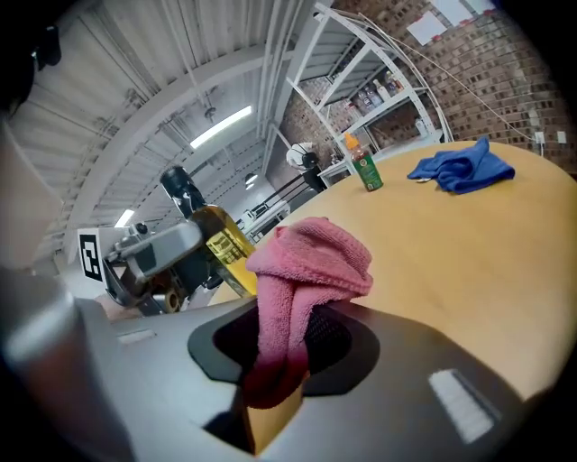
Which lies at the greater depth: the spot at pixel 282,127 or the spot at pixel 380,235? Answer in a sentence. Looking at the spot at pixel 282,127 and the spot at pixel 380,235, the one further back is the spot at pixel 282,127.
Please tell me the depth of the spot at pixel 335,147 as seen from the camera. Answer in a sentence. Measured from the camera, the spot at pixel 335,147 is 2.22 m away.
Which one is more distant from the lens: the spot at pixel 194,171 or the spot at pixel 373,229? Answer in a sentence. Comparing the spot at pixel 194,171 with the spot at pixel 373,229, the object at greater depth is the spot at pixel 194,171.
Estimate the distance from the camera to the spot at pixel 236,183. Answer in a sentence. The range from the camera to the spot at pixel 236,183 is 4.86 m.
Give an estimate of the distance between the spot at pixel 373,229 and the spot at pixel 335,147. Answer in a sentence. The spot at pixel 373,229 and the spot at pixel 335,147 sit about 2.60 m from each other.
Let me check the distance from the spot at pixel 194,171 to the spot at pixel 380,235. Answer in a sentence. The straight-line distance between the spot at pixel 194,171 and the spot at pixel 380,235 is 4.20 m.
